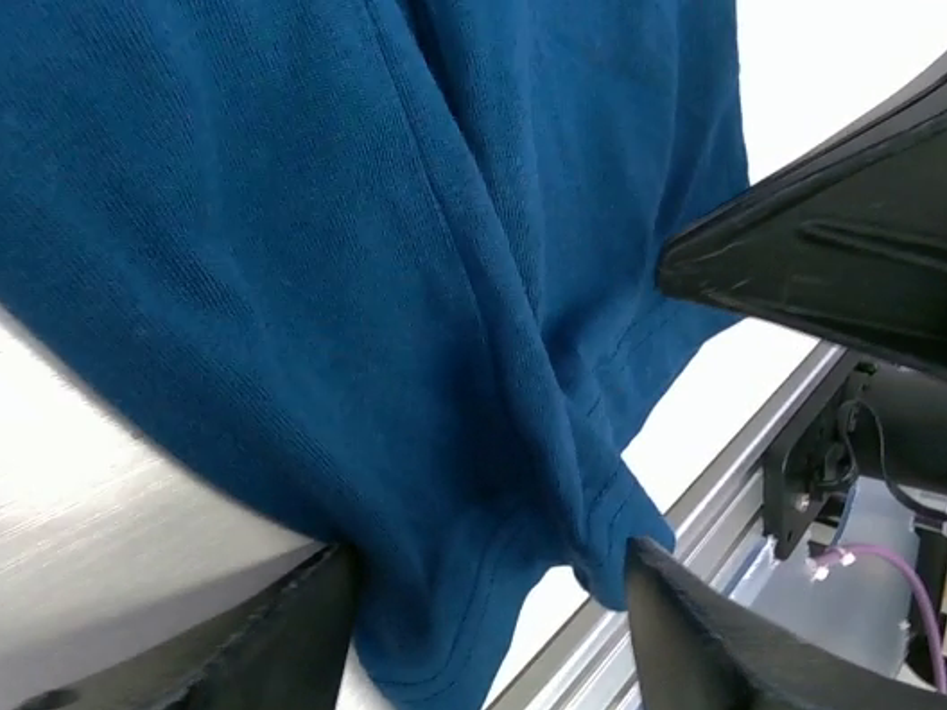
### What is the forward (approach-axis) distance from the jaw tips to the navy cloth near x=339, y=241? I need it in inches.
I'd say 1.2 in.

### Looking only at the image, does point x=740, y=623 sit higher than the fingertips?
No.

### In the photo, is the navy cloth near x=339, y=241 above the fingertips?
Yes.

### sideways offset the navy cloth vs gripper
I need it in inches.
Should be 1.0 in to the left.

